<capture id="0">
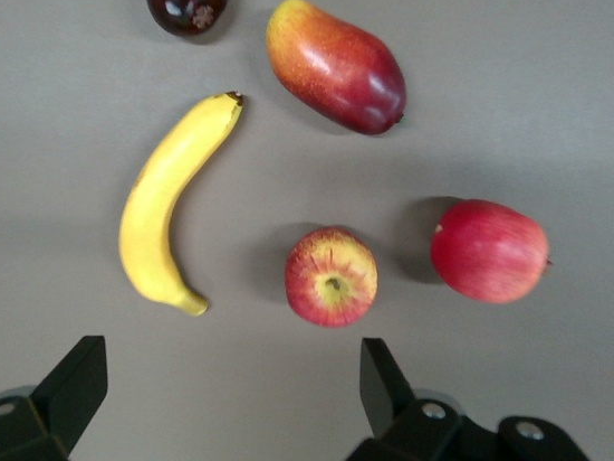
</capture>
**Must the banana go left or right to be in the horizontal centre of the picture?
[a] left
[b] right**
[b]

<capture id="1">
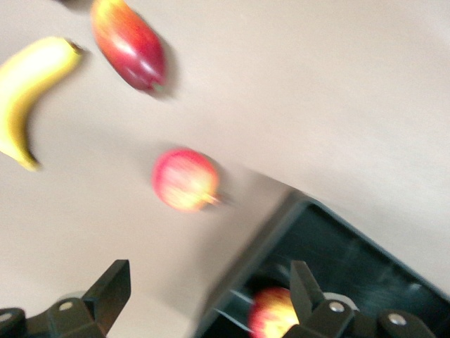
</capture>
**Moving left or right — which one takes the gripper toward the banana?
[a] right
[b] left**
[b]

